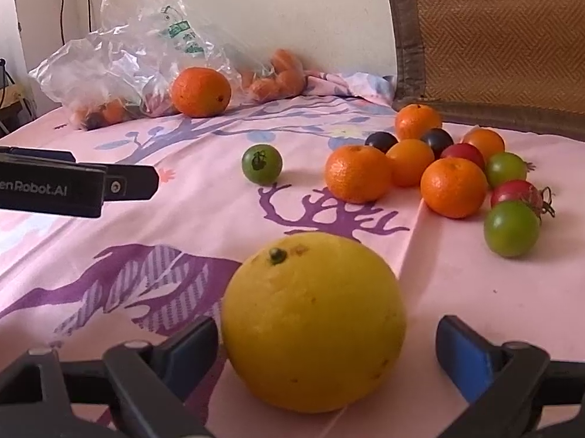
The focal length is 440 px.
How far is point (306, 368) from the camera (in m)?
0.120
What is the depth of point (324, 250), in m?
0.133
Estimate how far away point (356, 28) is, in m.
0.533
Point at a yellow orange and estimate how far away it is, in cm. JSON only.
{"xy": [311, 320], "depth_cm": 12.0}
